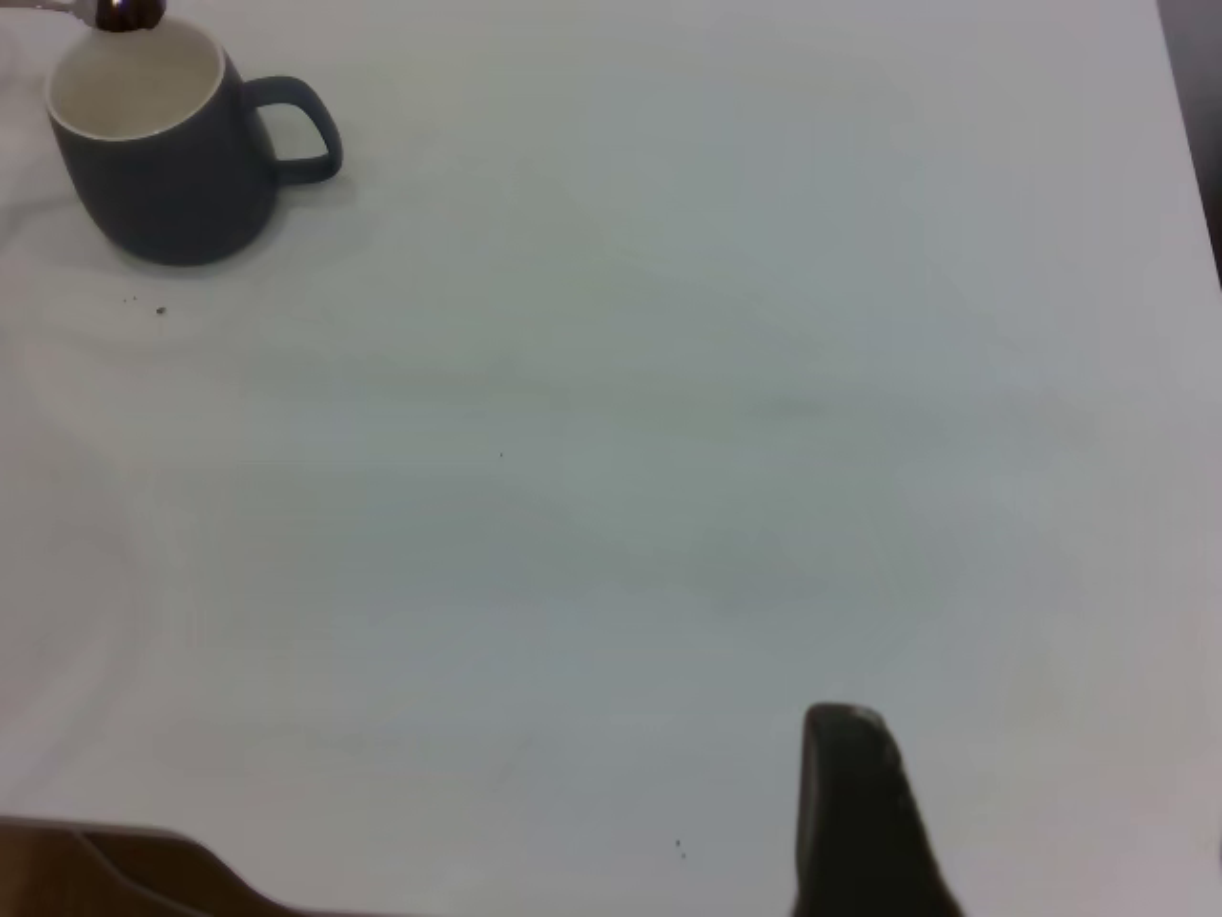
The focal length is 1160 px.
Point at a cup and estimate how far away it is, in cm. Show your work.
Pixel: (176, 170)
Edges: (84, 206), (241, 81)
Apparent size = √((241 - 84)² + (206 - 81)²) = 201 px
Physical size ≈ 9.6 cm
Depth = focal length × physical size / apparent size = 1160 × 9.6 / 201 = 55.4 cm
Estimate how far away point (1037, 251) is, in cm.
56.8
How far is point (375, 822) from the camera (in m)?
0.447
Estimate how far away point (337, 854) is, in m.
0.441
